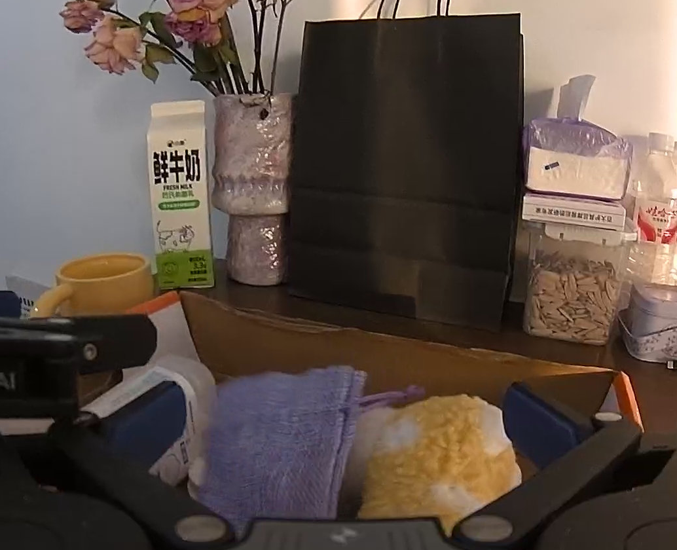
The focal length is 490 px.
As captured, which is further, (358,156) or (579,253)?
(358,156)

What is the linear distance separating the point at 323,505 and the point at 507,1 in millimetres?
577

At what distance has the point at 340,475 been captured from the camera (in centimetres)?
18.5

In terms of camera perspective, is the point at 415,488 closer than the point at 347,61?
Yes

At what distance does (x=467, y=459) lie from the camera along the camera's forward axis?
16.7 cm

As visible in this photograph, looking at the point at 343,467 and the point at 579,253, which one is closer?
the point at 343,467

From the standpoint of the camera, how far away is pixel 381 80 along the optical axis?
0.499 m

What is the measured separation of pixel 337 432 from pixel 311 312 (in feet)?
1.152

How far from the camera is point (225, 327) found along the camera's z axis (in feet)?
1.196

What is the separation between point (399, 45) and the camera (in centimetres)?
48.3

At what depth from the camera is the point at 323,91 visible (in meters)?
0.525

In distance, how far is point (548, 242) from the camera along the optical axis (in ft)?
1.474

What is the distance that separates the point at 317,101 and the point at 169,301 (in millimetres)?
294

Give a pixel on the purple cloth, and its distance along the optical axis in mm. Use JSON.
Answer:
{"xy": [279, 440], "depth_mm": 208}

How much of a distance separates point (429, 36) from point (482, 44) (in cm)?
6.0

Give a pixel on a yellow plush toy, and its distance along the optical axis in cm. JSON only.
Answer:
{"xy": [437, 460], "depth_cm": 16.5}

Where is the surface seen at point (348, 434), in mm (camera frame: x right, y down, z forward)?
(4, 68, 199)

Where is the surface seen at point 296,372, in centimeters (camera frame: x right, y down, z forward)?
(-3.0, 7.1, 34.7)

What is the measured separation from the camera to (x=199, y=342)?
38.2 cm
